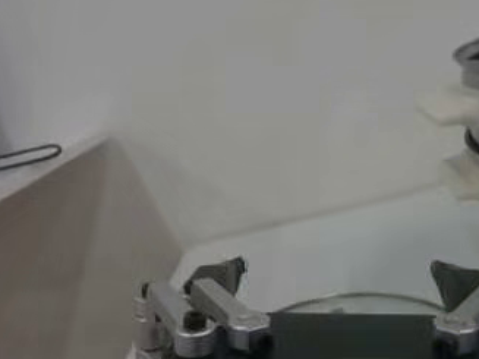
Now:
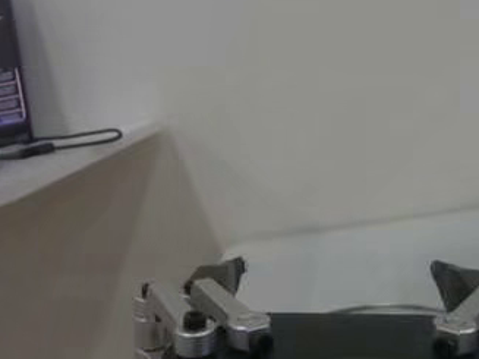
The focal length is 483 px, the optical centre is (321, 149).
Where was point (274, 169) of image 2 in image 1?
[226, 168]
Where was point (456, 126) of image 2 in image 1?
[400, 111]
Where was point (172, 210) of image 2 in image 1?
[126, 218]
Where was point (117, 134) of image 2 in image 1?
[57, 149]
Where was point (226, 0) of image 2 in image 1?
[160, 3]
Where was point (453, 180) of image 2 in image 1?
[402, 164]
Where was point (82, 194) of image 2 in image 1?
[32, 211]
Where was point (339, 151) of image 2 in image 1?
[288, 145]
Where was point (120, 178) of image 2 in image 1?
[70, 191]
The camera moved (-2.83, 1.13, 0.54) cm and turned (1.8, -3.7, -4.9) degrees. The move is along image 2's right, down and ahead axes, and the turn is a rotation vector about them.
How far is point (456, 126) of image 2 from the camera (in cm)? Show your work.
Match in image 1: (400, 111)
Lens distortion: small
Without the rotation = (400, 111) rotated by (-1.8, 3.7, 4.9) degrees = (435, 134)
Disparity in x = 435 - 456 = -21 px
Pixels from centre = 435 - 321 = 114 px
Depth = (focal length * move right - pixels from centre * move ahead) / disparity = (483 * (-2.83) - 114 * 0.54) / (-21) = (-1366.89 - 61.56) / (-21) = -1428.45 / (-21) = 68.0 cm
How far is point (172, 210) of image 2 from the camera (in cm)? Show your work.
Match in image 1: (126, 218)
Lens distortion: small
Without the rotation = (126, 218) rotated by (-1.8, 3.7, 4.9) degrees = (155, 216)
Disparity in x = 155 - 172 = -17 px
Pixels from centre = 155 - 321 = -166 px
Depth = (focal length * move right - pixels from centre * move ahead) / disparity = (483 * (-2.83) - (-166) * 0.54) / (-17) = (-1366.89 - (-89.64)) / (-17) = -1277.25 / (-17) = 75.1 cm
